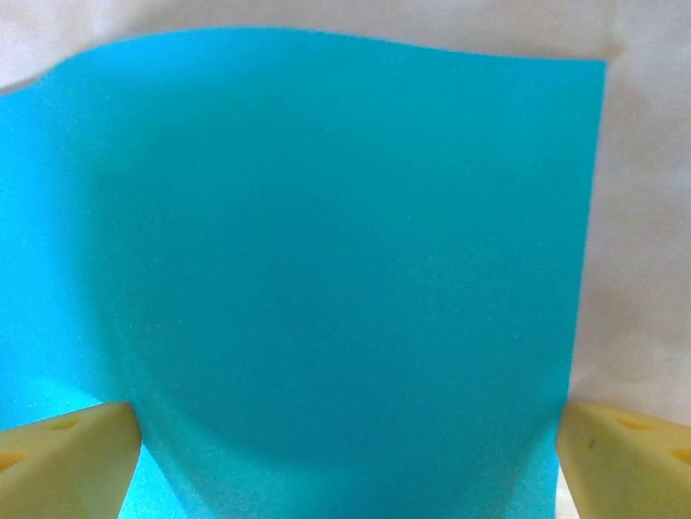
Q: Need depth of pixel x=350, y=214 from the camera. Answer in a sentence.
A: It's about 83 mm away.
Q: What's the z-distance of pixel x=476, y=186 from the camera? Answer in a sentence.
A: I'd estimate 79 mm.
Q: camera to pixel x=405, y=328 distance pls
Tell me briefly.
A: Depth: 87 mm.
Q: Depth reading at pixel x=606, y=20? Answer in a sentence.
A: Pixel x=606, y=20 sits about 72 mm away.
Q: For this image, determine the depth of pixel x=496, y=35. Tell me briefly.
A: 75 mm, roughly.
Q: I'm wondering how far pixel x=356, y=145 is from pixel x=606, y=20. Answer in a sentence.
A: It's about 48 mm.
